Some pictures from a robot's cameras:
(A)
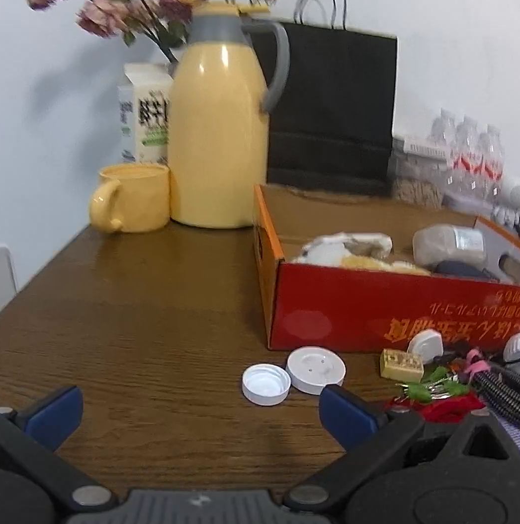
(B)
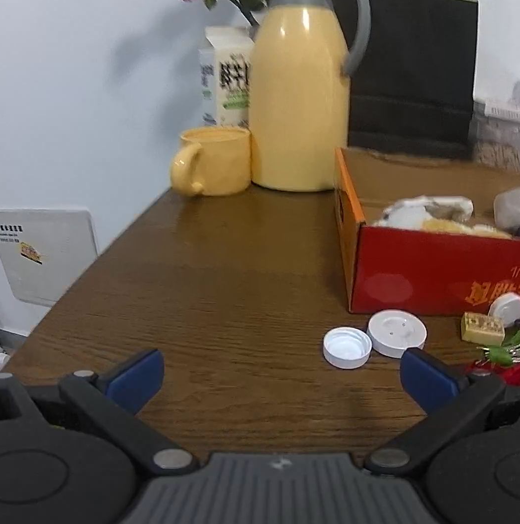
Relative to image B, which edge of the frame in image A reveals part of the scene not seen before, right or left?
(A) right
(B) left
(A)
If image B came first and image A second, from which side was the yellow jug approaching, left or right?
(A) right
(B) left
(A)
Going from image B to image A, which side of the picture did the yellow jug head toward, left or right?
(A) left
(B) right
(A)
